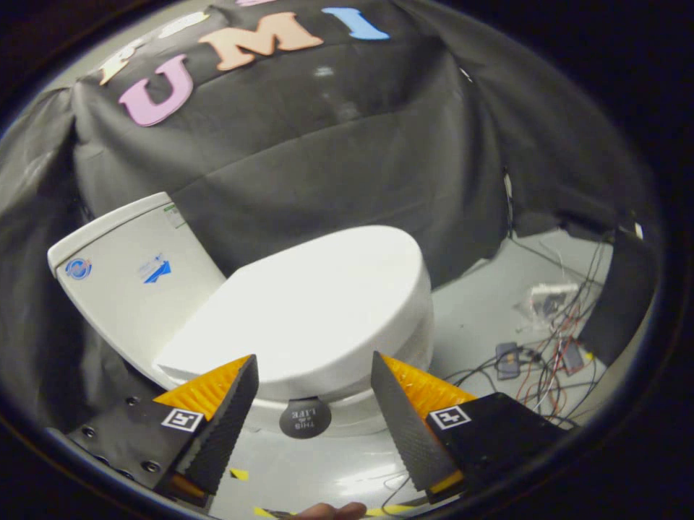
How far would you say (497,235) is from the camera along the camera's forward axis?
82.2cm

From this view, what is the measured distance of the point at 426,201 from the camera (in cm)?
73.5

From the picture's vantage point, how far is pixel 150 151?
485 millimetres

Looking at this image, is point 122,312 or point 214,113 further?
point 214,113

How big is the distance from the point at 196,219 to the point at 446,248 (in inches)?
32.86

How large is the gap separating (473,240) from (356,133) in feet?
1.921

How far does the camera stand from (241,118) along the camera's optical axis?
531 mm

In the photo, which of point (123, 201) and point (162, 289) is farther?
point (123, 201)

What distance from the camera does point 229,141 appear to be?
1.820 ft

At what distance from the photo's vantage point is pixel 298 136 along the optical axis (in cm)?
59.3

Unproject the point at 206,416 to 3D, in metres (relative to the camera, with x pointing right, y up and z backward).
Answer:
(-0.056, -0.075, -0.064)

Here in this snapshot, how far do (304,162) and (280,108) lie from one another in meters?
0.218

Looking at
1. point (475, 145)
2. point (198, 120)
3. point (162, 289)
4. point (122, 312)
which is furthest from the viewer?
point (475, 145)

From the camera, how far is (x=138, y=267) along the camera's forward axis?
32.6 cm

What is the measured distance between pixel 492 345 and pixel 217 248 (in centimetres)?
86.9

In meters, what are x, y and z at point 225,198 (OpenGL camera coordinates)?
(-0.355, 0.217, -0.616)

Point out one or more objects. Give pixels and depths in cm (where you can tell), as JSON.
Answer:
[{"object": "grey floor", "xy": [472, 317], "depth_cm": 62.5}, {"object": "round dark disc", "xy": [303, 418]}, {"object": "white tank", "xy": [133, 289], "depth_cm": 30.5}, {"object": "dark box", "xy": [624, 289]}]

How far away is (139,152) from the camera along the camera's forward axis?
0.469 m
